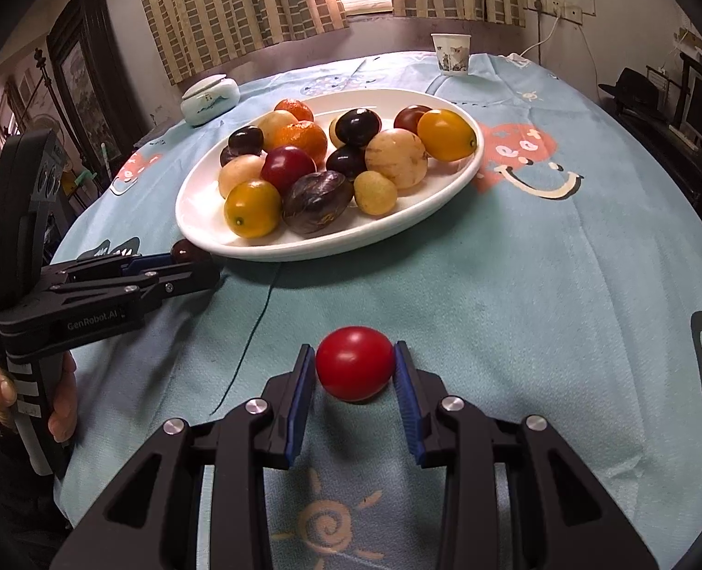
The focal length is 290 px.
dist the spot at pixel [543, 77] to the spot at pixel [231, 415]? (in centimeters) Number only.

60.7

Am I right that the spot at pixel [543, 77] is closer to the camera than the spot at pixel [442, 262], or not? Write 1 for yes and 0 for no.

0

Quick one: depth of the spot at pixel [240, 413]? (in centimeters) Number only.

7.4

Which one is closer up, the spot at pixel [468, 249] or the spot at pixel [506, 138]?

spot at pixel [468, 249]

